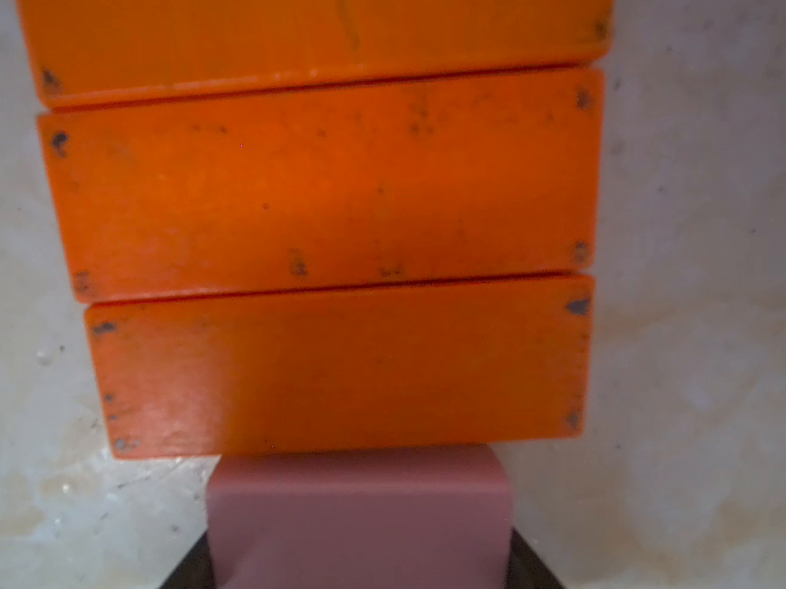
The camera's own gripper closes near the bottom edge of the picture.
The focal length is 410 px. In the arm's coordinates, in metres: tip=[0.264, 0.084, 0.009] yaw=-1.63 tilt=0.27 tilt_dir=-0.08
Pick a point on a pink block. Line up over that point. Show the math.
Pink block: at (360, 532)
Spot straight below the gripper: (347, 556)
Offset right in the image ≈ 0.002 m
Offset up in the image ≈ 0.016 m
Image right, in the arm's axes = (cos(yaw), sin(yaw)) = (cos(-1.63), sin(-1.63)) = (-0.059, -0.998)
Image up, in the arm's axes = (-sin(yaw), cos(yaw)) = (0.998, -0.059)
Move = offset right * image right + offset up * image up = 0.002 * (-0.059, -0.998) + 0.016 * (0.998, -0.059) = (0.016, -0.003) m
Target = tip + move = (0.264, 0.084) + (0.016, -0.003) = (0.280, 0.081) m
Length of the move = sqrt(0.016^2 + (-0.003)^2) = 0.016 m
Lined up before moving (within 0.02 m)? 0.016 < 0.02, so yes
